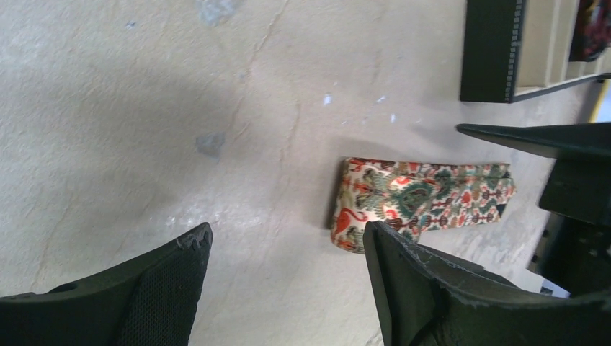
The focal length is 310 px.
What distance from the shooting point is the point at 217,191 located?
178mm

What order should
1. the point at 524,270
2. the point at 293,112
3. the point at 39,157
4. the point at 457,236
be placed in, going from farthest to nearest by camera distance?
1. the point at 524,270
2. the point at 457,236
3. the point at 293,112
4. the point at 39,157

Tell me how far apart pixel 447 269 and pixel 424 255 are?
0.041 feet

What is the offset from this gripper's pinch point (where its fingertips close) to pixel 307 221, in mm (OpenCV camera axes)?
(6, 8, 75)

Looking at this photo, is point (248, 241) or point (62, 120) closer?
point (62, 120)

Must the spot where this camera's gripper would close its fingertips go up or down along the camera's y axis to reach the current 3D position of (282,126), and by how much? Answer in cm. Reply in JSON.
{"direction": "up", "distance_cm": 5.6}

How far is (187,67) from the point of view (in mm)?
154

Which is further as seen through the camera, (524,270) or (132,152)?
(524,270)

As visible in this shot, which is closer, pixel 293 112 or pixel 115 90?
pixel 115 90

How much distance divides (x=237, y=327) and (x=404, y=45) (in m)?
0.24

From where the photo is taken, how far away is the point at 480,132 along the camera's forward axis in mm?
207

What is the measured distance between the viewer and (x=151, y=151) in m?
0.15

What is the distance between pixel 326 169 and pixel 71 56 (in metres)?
0.15

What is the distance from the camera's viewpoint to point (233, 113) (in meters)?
0.17

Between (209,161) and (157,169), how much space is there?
0.087ft

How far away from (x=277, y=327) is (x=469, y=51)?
0.958 ft

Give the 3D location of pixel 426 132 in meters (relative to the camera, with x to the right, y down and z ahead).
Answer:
(0.108, -0.040, 0.285)

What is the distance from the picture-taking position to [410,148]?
0.28 m

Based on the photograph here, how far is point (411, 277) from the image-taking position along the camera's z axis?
0.309 feet

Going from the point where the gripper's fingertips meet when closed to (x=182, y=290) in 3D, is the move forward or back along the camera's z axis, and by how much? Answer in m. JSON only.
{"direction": "back", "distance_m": 0.038}

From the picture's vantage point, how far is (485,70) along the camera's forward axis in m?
0.28

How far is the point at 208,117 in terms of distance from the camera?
0.542ft

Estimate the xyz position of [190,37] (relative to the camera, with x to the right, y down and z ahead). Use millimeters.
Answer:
(-59, -68, 152)

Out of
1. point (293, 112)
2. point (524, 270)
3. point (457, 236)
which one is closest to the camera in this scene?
point (293, 112)

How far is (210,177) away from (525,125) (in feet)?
1.42

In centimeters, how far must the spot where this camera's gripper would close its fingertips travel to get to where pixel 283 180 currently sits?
6.0

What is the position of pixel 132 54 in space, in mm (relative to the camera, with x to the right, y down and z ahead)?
(-81, -55, 139)
